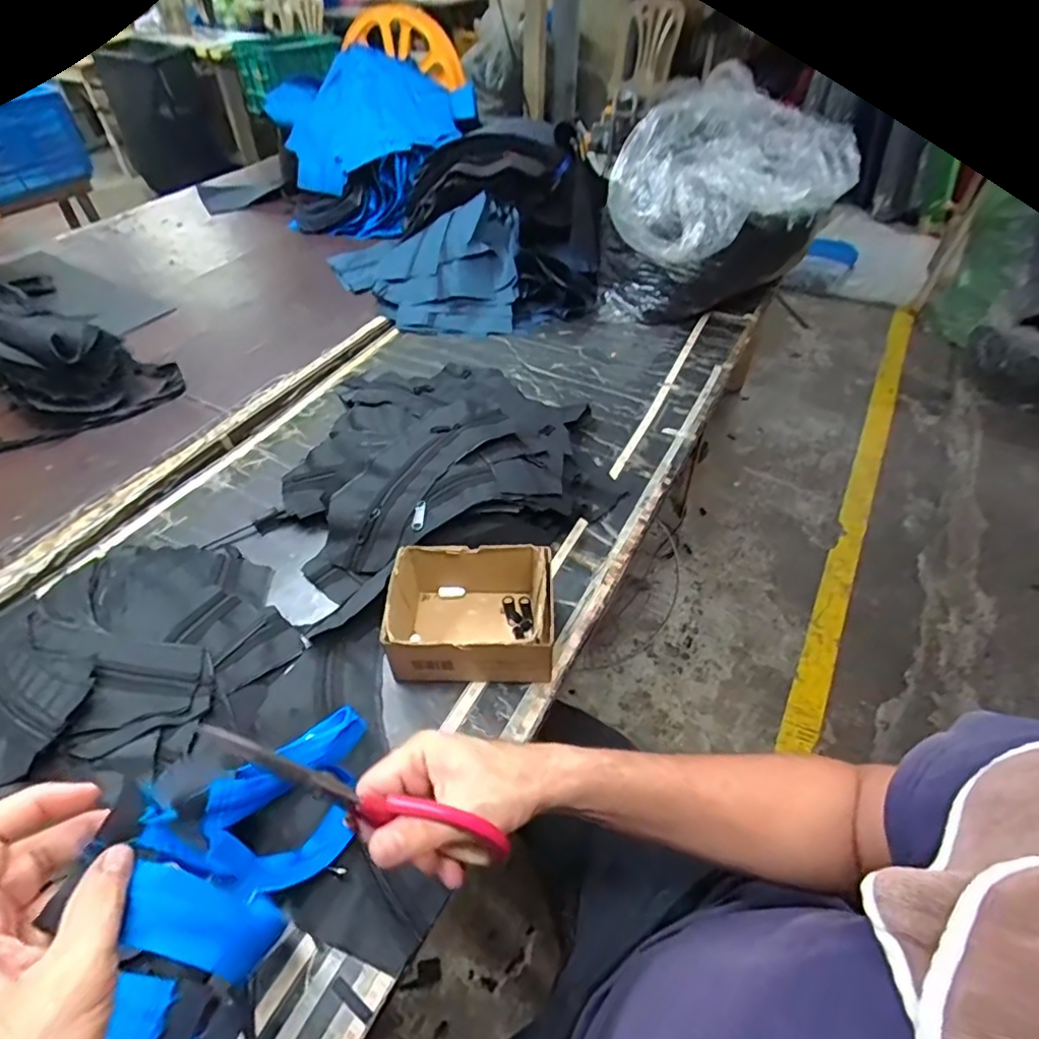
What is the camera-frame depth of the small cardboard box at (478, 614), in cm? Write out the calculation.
Edge pixels: (383, 614), (554, 614)
Real size parallel to the image plane ≈ 18.0 cm
Apparent size = 554 − 383 = 171 px
Focal length ≈ 570 px
Depth = focal length × real size ÷ apparent size = 570 × 18.0 ÷ 171 = 60.0 cm
